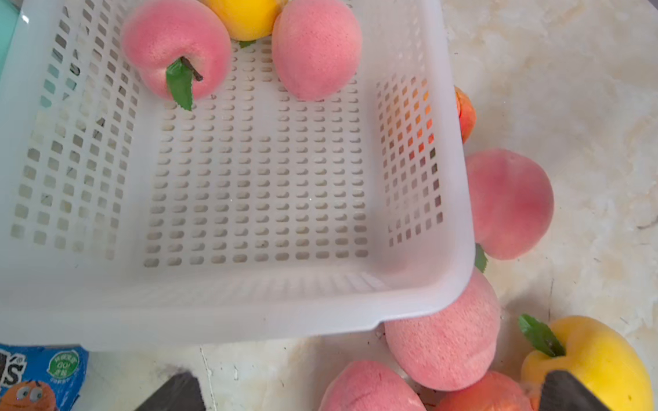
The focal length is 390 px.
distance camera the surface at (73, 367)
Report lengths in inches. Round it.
Around 11 inches
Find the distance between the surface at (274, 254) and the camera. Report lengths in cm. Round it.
Around 31 centimetres
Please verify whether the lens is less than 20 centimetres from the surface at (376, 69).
No
